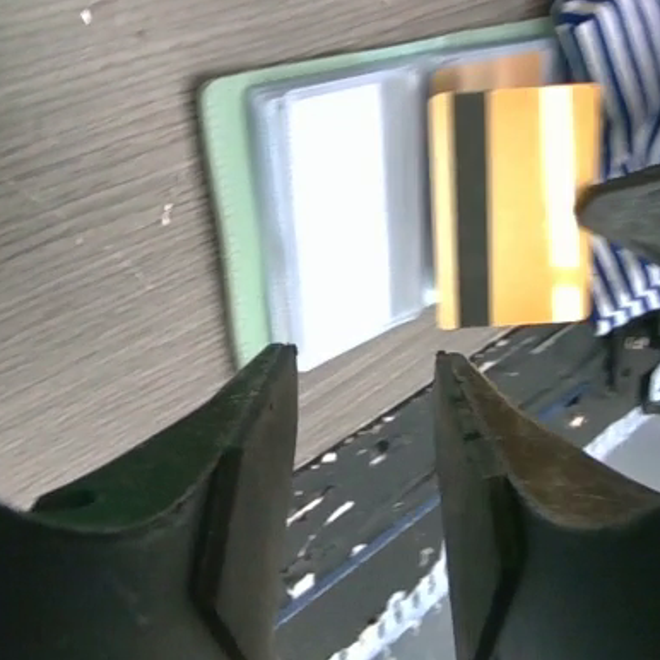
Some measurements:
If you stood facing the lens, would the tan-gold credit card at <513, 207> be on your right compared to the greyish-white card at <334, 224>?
no
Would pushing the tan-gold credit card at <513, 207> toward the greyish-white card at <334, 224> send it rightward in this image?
no
